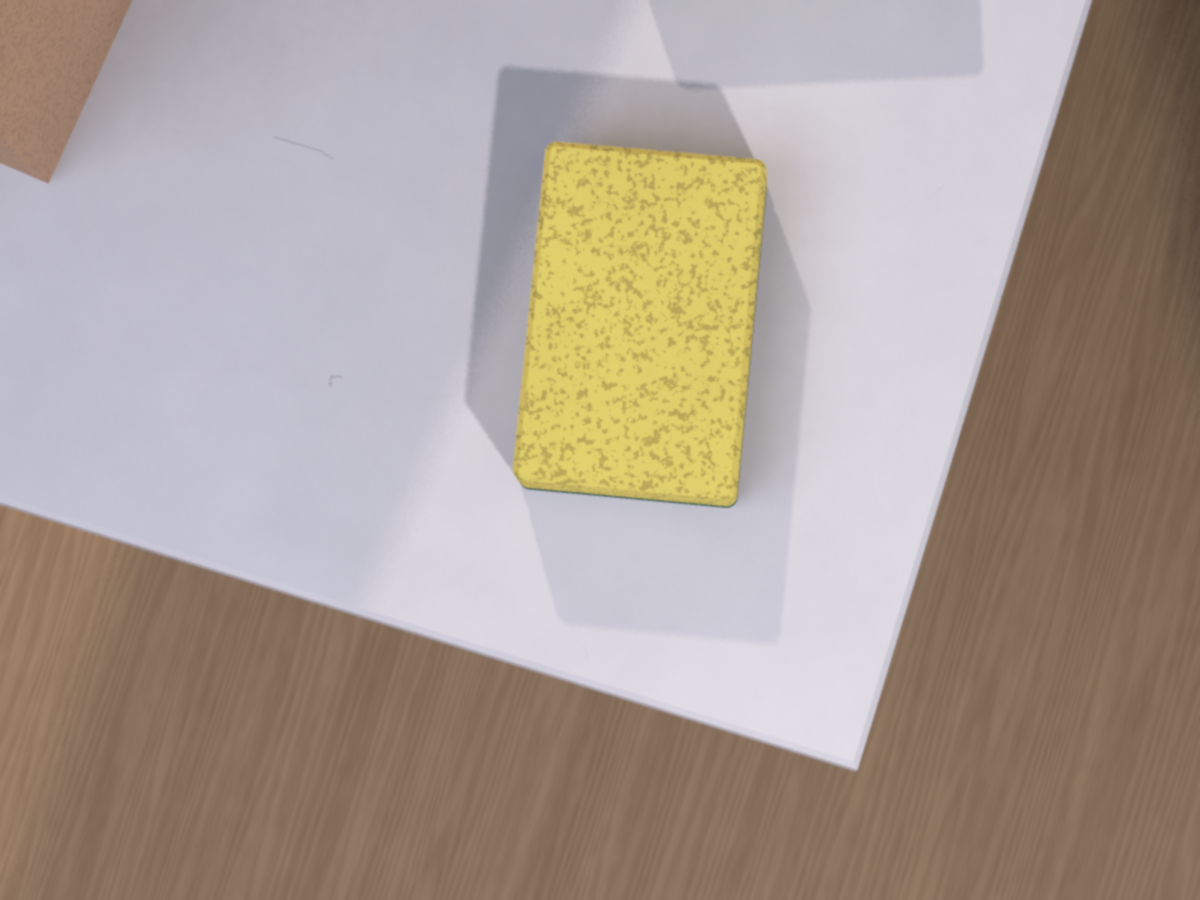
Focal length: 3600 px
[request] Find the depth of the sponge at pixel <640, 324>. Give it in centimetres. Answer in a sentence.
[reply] In this image, the depth of the sponge at pixel <640, 324> is roughly 113.8 centimeters.
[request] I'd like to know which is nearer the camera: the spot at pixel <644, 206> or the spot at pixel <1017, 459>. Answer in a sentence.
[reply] Depth-wise, of the spot at pixel <644, 206> and the spot at pixel <1017, 459>, the nearer is the spot at pixel <644, 206>.
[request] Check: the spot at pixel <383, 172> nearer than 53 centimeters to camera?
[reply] Nope
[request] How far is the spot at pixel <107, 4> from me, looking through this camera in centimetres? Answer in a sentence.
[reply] The estimated depth of the spot at pixel <107, 4> from the camera is 116.4 centimeters.
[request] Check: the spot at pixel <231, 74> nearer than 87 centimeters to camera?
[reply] Nope
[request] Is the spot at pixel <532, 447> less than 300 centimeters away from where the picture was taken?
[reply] Yep
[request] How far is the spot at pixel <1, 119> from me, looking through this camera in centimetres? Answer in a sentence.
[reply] The scene depth at the spot at pixel <1, 119> is 110.4 centimeters.
